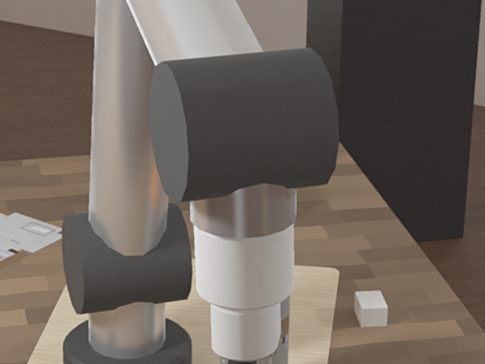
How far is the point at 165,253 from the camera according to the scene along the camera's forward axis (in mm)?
1458

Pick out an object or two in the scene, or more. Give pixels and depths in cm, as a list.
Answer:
- block (370, 309): 163.4 cm

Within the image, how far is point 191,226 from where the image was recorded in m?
1.872

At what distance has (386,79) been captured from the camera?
3.288 meters

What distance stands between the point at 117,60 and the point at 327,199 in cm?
67.6

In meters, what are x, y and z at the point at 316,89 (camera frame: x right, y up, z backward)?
(0.050, 0.063, -1.035)

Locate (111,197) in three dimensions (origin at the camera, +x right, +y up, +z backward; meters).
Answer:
(-0.121, -0.014, -1.411)

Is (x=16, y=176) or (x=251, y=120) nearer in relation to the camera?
(x=251, y=120)

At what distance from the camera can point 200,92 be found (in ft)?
3.323

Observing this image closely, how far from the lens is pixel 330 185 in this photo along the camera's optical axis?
1.996m

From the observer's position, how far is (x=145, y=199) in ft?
4.637

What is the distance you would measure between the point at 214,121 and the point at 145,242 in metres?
0.452

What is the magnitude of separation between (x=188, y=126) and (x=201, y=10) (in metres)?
0.142

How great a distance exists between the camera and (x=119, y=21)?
1303 mm

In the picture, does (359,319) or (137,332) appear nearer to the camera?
(137,332)

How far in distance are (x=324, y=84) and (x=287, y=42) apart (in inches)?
137.80

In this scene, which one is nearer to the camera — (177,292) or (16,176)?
(177,292)

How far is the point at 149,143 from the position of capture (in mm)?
1377
